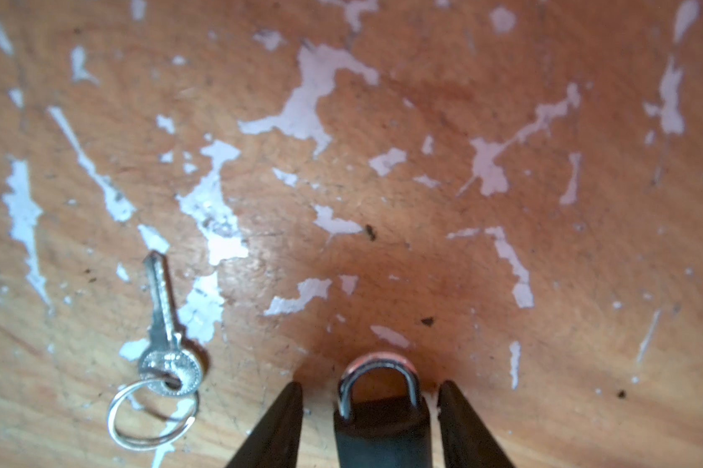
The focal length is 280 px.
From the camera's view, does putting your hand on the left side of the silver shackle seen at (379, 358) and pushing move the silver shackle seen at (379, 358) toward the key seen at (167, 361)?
no

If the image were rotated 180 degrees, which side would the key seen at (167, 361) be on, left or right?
right

